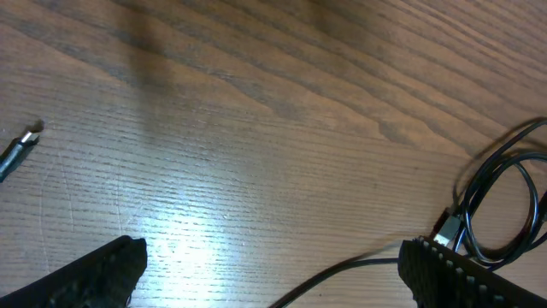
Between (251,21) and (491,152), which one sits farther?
(491,152)

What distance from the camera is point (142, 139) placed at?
158 mm

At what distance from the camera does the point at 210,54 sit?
0.155m

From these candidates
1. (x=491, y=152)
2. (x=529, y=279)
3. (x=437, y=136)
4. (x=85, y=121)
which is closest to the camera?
(x=85, y=121)

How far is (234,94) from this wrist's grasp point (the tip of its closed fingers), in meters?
0.101

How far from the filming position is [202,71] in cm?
15.7

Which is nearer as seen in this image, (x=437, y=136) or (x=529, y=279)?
(x=437, y=136)

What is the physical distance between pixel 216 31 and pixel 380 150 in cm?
14.0

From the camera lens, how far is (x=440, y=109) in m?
0.214

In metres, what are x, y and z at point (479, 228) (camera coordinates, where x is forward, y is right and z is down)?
(0.270, 0.199, 0.072)

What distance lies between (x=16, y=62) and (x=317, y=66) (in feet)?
0.514

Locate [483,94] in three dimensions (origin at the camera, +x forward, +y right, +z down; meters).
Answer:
(0.222, 0.167, -0.048)

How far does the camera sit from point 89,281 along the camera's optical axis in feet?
0.229

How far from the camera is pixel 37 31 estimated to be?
0.427 ft

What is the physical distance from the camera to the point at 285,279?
21.8 cm

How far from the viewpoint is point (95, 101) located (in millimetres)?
145

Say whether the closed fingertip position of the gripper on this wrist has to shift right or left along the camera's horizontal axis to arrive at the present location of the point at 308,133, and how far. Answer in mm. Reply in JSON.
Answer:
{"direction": "right", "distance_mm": 23}

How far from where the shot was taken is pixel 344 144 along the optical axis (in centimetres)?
19.8

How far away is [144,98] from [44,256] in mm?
110

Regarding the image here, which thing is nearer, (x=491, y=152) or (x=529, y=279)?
(x=491, y=152)

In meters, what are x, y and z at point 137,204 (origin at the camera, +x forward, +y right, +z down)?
(0.167, -0.084, 0.030)

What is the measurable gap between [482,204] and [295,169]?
199 millimetres

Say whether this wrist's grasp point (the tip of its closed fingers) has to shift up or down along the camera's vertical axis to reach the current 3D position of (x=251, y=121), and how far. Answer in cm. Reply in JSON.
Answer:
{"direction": "up", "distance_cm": 5.4}

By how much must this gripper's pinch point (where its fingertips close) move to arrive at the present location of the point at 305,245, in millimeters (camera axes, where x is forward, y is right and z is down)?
(118, 24, 37)

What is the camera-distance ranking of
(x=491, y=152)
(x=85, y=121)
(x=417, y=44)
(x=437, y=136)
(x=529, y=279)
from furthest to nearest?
(x=529, y=279) > (x=491, y=152) > (x=437, y=136) > (x=417, y=44) > (x=85, y=121)

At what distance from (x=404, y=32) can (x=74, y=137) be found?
0.211 meters
